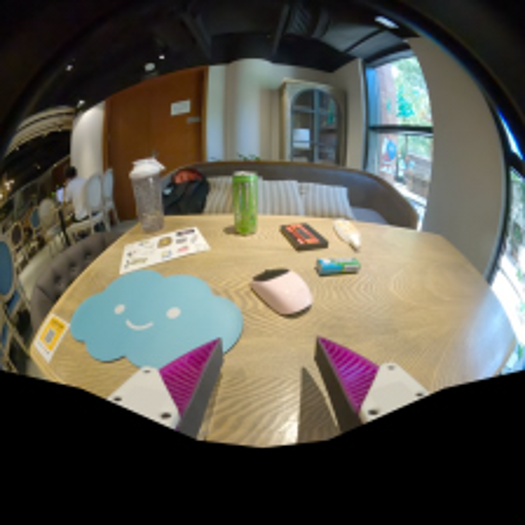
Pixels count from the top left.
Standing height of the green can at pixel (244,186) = 14.4cm
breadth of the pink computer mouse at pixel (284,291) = 7.6cm
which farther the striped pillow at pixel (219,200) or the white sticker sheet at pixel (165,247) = The striped pillow
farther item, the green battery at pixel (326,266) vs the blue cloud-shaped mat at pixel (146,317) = The green battery
